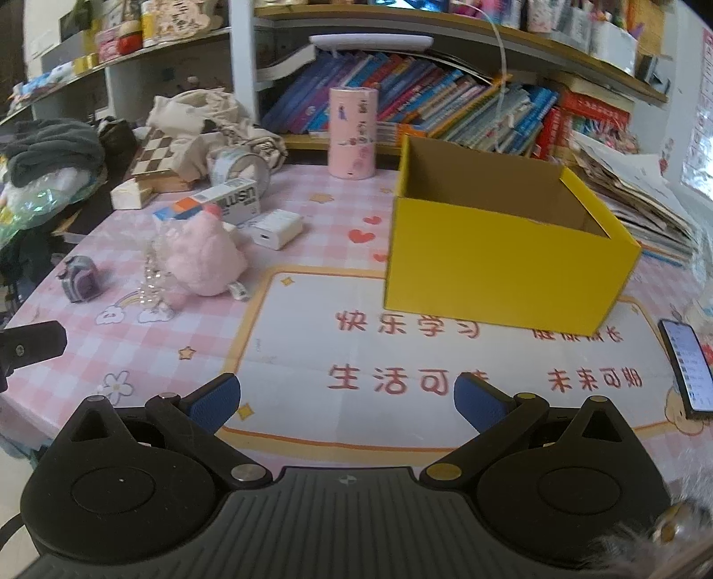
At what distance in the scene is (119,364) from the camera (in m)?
0.27

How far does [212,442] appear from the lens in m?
0.06

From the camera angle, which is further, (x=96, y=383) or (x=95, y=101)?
(x=95, y=101)

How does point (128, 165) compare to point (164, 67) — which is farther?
point (164, 67)

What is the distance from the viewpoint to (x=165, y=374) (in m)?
0.26

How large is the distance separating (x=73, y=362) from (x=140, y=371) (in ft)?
0.31

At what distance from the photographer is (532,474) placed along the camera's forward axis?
0.05 m

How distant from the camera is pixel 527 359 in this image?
0.920 feet

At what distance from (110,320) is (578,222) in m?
0.57

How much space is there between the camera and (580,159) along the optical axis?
0.49m

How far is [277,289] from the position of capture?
1.148ft

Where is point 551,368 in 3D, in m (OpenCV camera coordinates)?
(0.200, 0.069, 0.272)

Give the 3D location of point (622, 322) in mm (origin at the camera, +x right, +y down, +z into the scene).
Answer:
(358, 33, 316)

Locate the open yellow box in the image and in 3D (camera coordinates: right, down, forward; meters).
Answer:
(504, 276), at (0.139, -0.017, 0.266)

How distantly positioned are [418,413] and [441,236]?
0.14 m

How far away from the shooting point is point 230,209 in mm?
431

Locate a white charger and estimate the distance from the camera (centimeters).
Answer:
(277, 228), 39.3 centimeters

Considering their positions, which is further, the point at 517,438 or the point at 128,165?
the point at 128,165

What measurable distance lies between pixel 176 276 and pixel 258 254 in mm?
117
